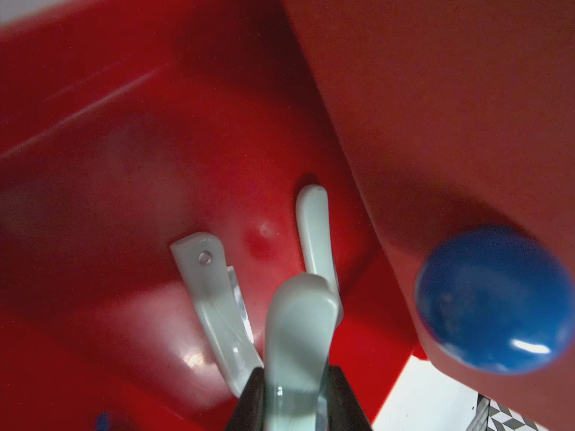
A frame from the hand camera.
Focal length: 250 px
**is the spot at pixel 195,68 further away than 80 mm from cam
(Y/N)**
Y

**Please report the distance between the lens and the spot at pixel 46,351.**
~86 mm

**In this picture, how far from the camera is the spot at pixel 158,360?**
~117 mm

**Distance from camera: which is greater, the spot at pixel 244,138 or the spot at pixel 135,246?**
the spot at pixel 244,138

